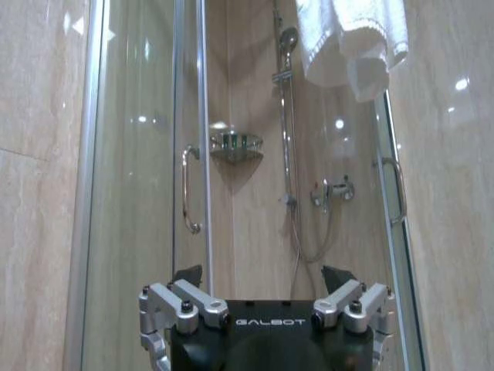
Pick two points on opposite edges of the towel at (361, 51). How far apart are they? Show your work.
Real size ≈ 24.8 cm
Edge pixels: (302, 51), (407, 51)
Size in pixels = 407 − 302 = 105 px
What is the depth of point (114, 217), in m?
0.702
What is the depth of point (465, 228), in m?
0.950
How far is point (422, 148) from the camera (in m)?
1.058
